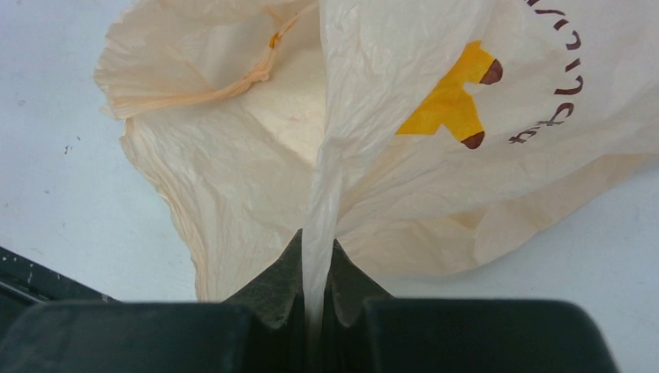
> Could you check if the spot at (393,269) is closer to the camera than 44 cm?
Yes.
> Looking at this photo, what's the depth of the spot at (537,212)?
Around 26.5 cm.
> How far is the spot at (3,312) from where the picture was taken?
I'd say 34.5 cm.
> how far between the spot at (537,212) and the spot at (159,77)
I get 29.5 cm.
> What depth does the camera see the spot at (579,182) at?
26.3 cm from the camera.
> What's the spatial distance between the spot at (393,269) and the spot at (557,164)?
My estimate is 12.7 cm.
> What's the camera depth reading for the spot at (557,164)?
It's about 23.4 cm away.
